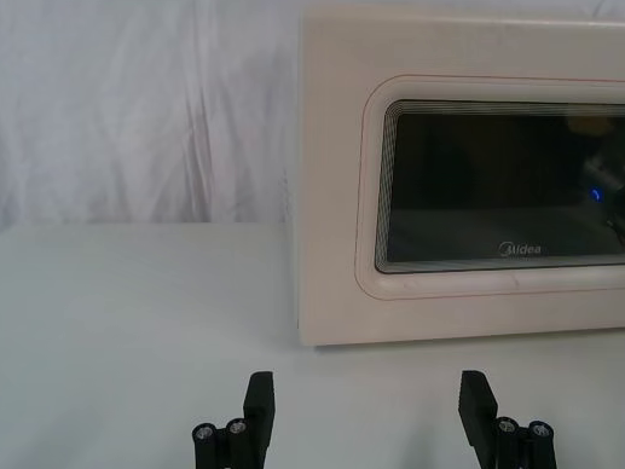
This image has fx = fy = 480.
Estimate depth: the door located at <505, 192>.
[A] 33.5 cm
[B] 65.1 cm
A
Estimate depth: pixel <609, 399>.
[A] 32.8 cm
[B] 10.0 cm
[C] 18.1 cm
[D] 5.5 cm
A
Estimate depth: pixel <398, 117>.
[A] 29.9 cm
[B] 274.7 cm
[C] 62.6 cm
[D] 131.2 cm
A
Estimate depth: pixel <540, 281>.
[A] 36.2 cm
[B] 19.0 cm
A
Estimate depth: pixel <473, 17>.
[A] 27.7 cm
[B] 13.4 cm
A
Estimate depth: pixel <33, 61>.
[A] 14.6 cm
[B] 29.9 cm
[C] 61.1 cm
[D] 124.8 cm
C
